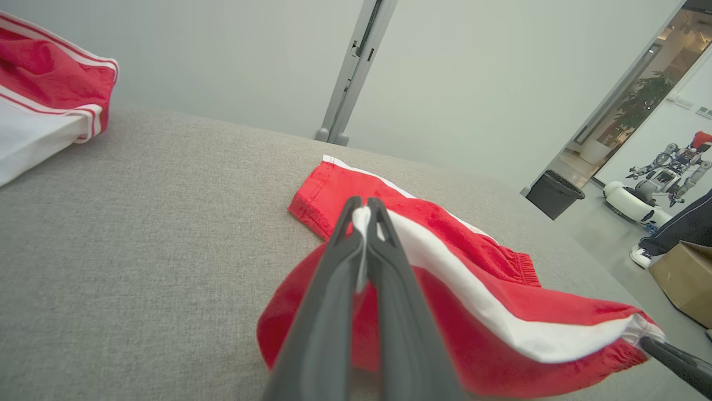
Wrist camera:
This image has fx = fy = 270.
From this vantage point, how far off is the spot at pixel 542,123?
Answer: Approximately 106.4 cm.
ok so the spot at pixel 498,126 and the spot at pixel 374,172, which one is further away from the camera in this shot
Answer: The farther one is the spot at pixel 498,126.
Find out if the spot at pixel 334,203 is farther than 40 cm from the camera
Answer: no
